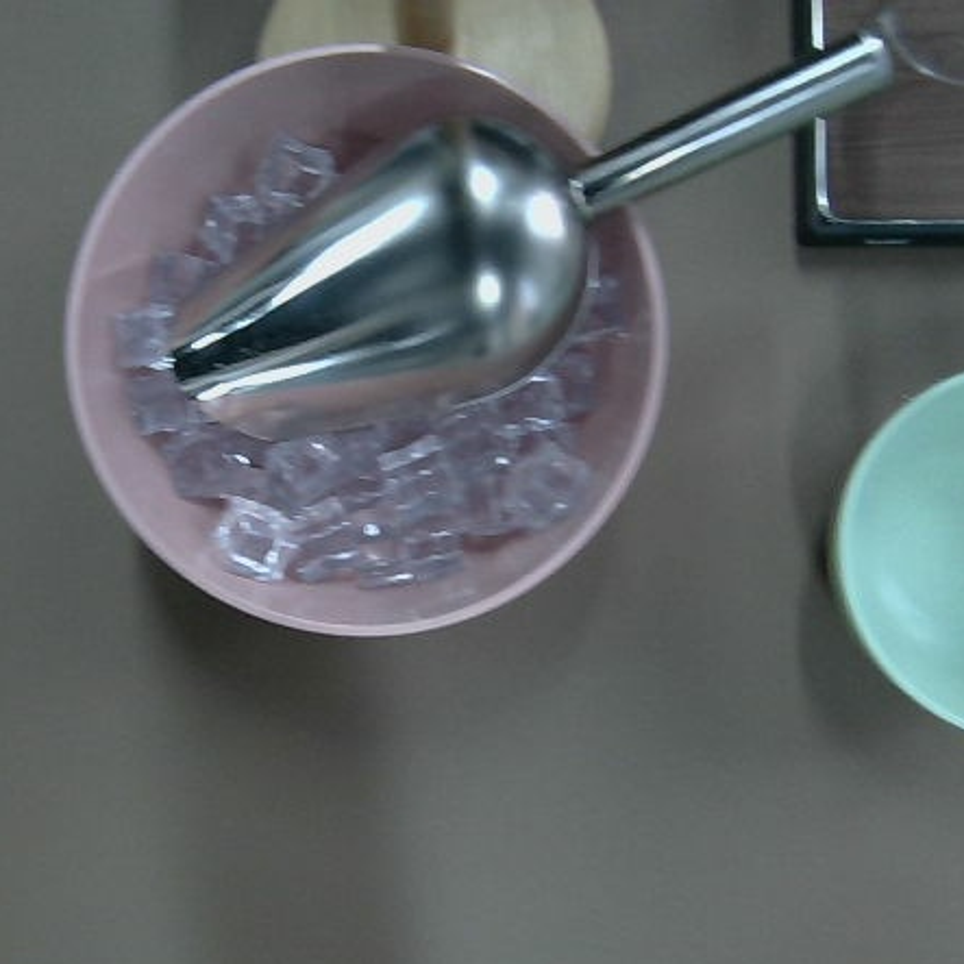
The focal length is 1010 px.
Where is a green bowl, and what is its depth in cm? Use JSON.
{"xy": [947, 512], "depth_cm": 40.7}
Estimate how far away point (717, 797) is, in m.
0.412
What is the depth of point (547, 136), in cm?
34.1
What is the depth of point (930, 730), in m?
0.408
